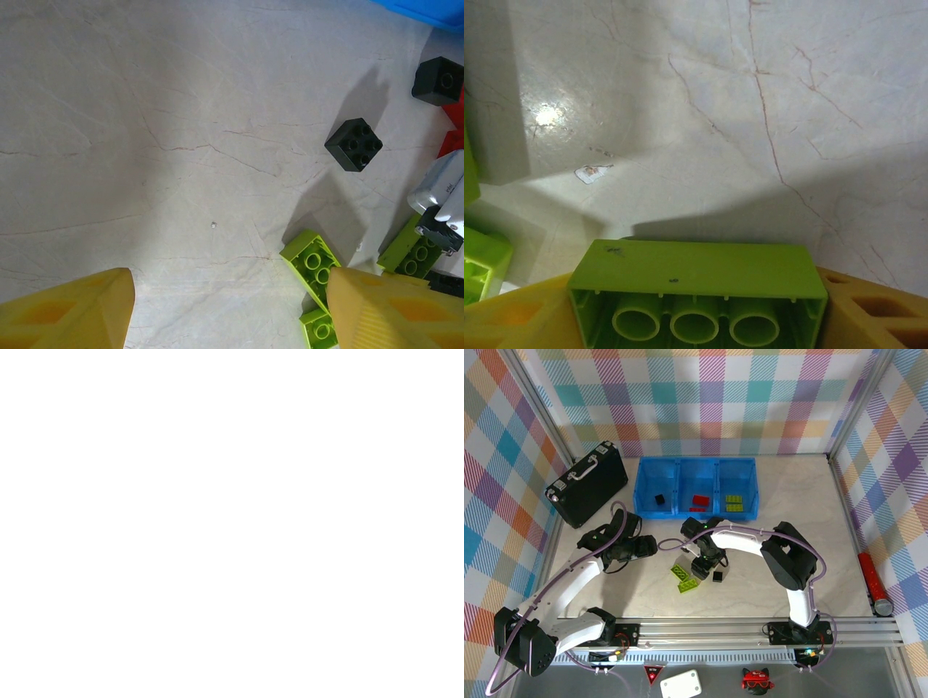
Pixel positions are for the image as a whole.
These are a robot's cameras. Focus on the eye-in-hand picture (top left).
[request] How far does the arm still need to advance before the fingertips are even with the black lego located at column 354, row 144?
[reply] 14.2 cm
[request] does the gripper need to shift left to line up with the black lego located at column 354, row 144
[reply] No
